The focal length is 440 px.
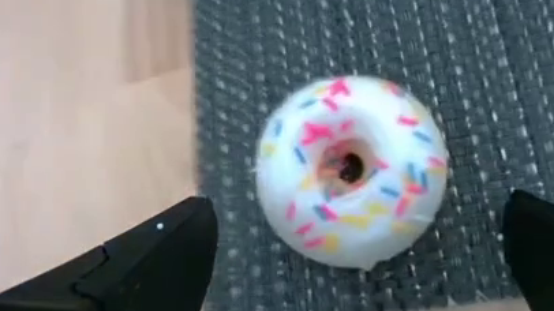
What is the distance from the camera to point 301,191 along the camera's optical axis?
0.105 m

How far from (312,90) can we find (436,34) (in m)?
0.044

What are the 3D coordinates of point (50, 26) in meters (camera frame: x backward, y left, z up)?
(-0.167, 0.082, 0.048)

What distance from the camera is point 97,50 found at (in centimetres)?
15.8

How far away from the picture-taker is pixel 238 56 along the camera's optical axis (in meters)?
0.142

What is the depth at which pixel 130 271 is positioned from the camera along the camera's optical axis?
69 millimetres

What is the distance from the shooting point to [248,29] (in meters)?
0.143

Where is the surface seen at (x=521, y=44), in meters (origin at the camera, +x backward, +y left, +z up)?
(-0.117, -0.069, 0.031)

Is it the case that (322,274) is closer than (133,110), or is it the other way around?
(322,274)

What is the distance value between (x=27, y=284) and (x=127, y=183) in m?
0.078

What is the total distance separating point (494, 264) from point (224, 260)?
0.236ft

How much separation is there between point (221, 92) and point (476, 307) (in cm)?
9.4

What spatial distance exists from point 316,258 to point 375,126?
0.113ft

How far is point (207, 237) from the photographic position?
0.321 ft

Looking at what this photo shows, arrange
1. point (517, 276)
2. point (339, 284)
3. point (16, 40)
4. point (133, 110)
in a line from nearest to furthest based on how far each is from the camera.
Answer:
point (517, 276) < point (339, 284) < point (133, 110) < point (16, 40)

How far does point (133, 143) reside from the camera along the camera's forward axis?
0.146 meters

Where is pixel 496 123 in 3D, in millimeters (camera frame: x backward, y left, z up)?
(-114, -59, 9)

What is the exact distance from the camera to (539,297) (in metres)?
0.087

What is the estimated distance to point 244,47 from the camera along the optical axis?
14.2 cm

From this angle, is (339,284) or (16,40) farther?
(16,40)

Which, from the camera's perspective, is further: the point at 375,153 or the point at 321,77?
the point at 321,77

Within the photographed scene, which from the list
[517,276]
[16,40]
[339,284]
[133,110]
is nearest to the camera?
[517,276]
